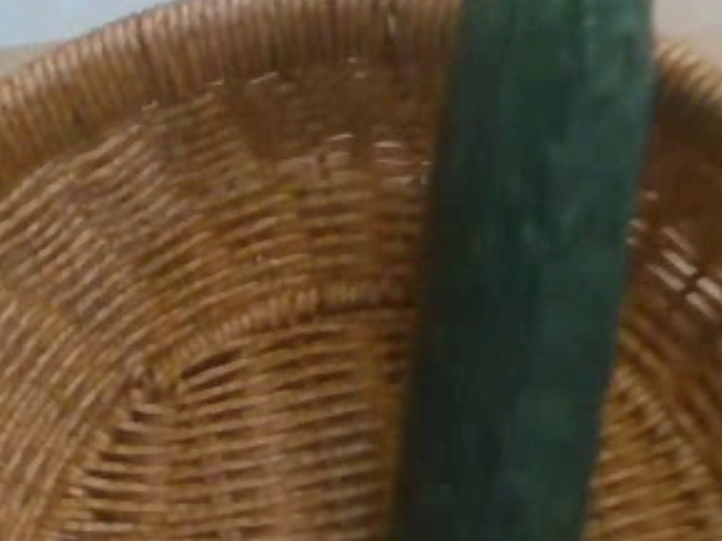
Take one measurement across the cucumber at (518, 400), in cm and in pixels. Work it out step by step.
Physical size ≈ 3.6 cm
Endpoints: (409, 384), (601, 413)
Size in the image = √((601 - 409)² + (413 - 384)²) = 194 px
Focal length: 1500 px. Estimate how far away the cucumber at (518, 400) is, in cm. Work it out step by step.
Distance from the camera = focal length × physical size / size in the image = 1500 × 3.6 / 194 = 27.8 cm
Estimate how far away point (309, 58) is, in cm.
31.9
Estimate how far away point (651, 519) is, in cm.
33.3
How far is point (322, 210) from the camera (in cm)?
35.4
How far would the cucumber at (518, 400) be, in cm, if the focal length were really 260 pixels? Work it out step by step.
Distance from the camera = focal length × physical size / size in the image = 260 × 3.6 / 194 = 4.8 cm
